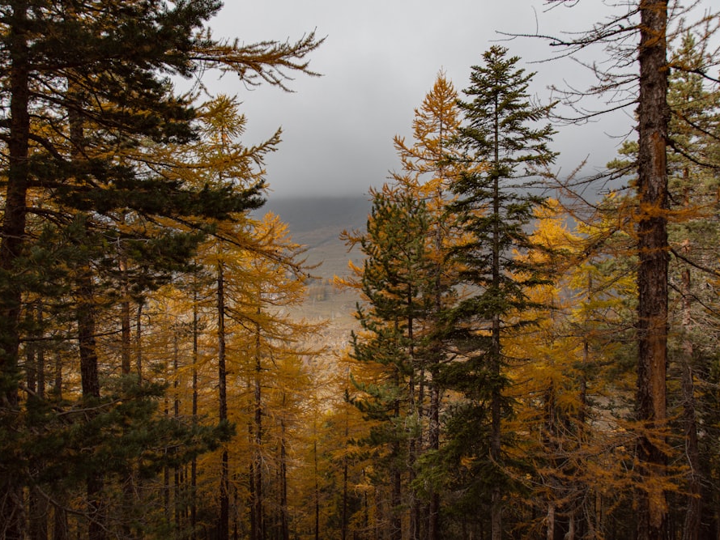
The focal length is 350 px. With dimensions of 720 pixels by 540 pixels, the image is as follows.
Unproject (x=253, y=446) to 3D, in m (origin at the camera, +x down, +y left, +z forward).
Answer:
(6.66, 4.02, 12.98)

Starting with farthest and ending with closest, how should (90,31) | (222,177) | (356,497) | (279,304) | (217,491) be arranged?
(356,497) → (217,491) → (279,304) → (222,177) → (90,31)

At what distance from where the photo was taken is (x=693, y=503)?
522 inches

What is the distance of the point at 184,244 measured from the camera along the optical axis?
469cm

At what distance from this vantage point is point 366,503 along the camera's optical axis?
2702cm

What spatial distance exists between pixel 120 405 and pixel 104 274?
1912mm

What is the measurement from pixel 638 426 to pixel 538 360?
302 inches

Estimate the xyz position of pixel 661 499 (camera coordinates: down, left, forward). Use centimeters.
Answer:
(314, -411, 496)

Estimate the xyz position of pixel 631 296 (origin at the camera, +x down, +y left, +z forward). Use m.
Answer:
(1.17, -11.74, 15.67)

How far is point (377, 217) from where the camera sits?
36.8 feet

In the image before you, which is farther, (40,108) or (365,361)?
(365,361)

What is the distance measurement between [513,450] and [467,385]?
13.1 ft

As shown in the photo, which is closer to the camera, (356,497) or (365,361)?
(365,361)

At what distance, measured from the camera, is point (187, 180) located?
20.9 feet

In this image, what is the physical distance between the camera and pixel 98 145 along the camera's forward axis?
19.8 ft

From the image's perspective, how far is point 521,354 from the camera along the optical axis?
13.0 metres

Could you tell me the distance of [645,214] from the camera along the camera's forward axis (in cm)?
519

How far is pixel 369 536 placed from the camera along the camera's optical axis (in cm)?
2577

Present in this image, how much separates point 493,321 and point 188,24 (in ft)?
27.9

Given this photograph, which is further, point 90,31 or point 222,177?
point 222,177

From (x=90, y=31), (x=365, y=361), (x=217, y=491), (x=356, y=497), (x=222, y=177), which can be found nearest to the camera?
(x=90, y=31)

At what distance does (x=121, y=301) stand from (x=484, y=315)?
7444 millimetres

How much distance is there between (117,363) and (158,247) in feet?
24.9
